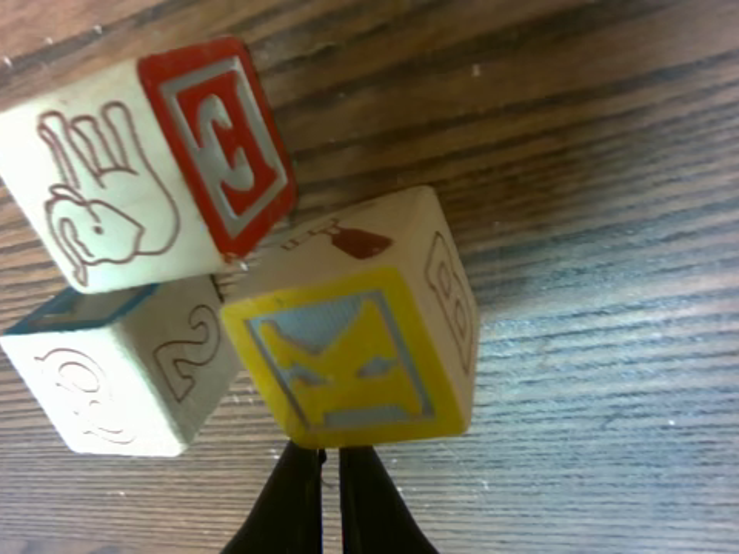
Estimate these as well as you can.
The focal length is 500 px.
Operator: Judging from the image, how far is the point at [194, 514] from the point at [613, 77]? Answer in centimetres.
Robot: 16
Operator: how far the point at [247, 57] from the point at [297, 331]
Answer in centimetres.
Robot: 5
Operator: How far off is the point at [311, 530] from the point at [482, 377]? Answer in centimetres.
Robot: 5
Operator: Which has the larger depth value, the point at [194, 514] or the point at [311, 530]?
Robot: point at [194, 514]
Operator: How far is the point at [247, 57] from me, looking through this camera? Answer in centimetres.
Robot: 8
